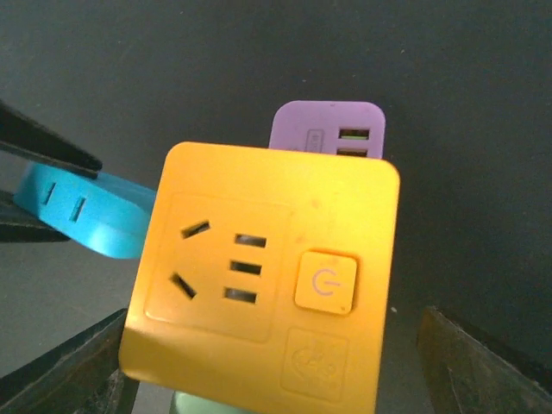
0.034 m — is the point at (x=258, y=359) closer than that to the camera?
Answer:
No.
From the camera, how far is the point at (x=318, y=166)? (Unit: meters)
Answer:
Close to 0.078 m.
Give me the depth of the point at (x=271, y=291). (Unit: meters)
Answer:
0.074 m, roughly.
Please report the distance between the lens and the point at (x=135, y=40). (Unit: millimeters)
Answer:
224 mm.
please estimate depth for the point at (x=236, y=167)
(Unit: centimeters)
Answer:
Somewhere near 8.3 cm.
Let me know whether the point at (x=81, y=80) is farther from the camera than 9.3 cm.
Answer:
Yes.
